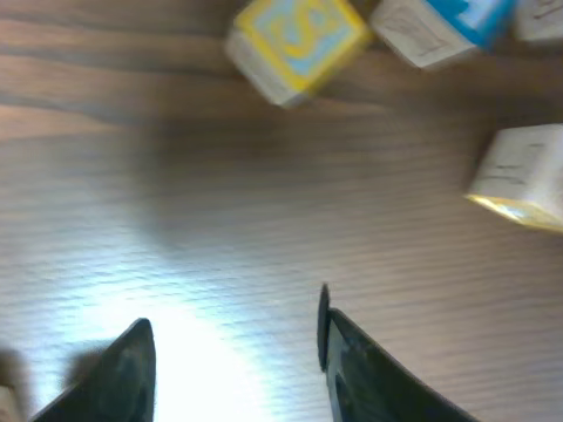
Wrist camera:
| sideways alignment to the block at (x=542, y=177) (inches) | 4 right |
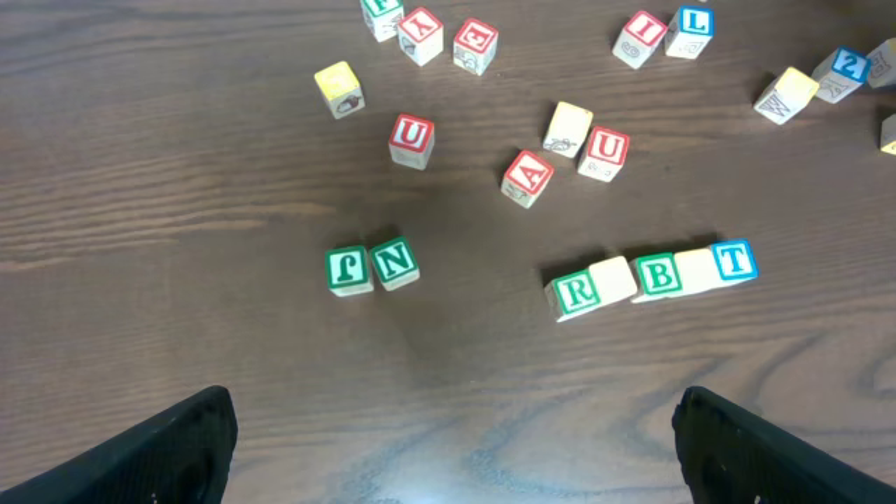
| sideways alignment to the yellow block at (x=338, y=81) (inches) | 4 left |
